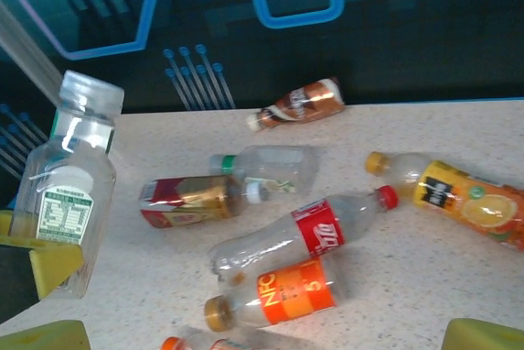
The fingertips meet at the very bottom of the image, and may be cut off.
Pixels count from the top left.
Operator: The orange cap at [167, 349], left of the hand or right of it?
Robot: From what I can see, left.
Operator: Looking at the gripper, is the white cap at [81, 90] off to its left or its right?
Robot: My answer: left.
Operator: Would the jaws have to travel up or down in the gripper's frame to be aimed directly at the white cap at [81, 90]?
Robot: Move up.
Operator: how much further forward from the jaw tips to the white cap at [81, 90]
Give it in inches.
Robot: Roughly 7.4 in.
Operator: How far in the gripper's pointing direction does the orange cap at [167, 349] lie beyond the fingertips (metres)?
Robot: Approximately 0.216 m.
